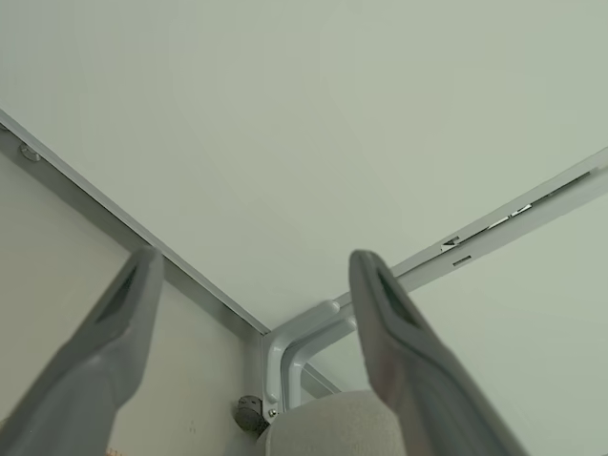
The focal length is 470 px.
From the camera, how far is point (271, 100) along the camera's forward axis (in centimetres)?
68.7

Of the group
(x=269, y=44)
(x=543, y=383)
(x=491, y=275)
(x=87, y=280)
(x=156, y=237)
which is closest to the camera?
(x=269, y=44)

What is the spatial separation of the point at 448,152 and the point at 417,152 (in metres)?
0.048

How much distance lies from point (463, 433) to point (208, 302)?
0.944m

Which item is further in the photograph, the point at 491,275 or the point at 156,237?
the point at 491,275

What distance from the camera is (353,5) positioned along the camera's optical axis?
624 millimetres

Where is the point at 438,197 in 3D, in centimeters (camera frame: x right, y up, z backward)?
(22.3, 4.9, -82.0)

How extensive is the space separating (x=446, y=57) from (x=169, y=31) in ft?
1.248

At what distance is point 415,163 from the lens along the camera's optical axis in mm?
777

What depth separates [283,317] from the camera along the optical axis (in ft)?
3.154

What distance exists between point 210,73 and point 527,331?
83.6cm

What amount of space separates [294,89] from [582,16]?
390mm

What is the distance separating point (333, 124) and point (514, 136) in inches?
11.10

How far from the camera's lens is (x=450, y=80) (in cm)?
69.9

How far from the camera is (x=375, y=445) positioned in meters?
0.627

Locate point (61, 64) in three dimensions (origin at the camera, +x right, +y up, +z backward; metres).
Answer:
(-0.337, 0.230, -0.619)

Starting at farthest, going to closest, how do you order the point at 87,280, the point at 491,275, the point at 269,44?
the point at 491,275, the point at 87,280, the point at 269,44

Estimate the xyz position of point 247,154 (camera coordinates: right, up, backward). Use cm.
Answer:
(-8.8, 11.6, -73.3)

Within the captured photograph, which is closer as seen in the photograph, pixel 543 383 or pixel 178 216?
pixel 178 216

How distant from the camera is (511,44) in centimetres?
67.8

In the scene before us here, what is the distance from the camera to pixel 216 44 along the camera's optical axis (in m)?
0.631

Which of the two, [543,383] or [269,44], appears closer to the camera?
[269,44]

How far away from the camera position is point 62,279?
26.85 inches
